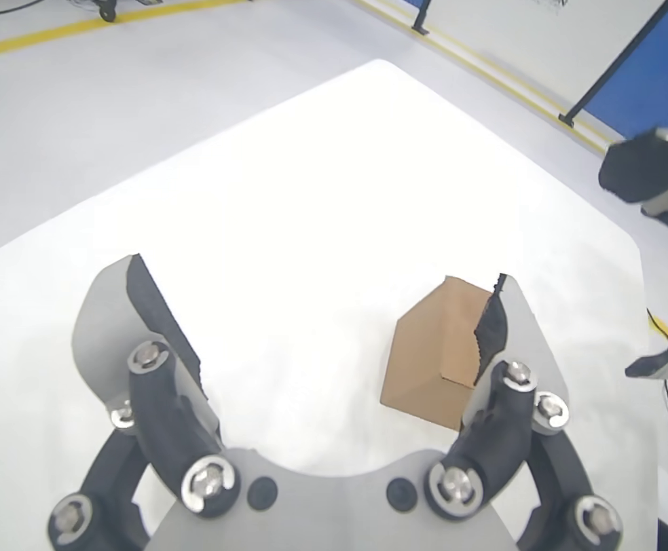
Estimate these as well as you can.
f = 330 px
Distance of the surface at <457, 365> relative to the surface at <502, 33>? 308.3 cm
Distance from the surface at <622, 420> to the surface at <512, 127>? 228.1 cm
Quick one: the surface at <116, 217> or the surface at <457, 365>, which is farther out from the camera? the surface at <116, 217>
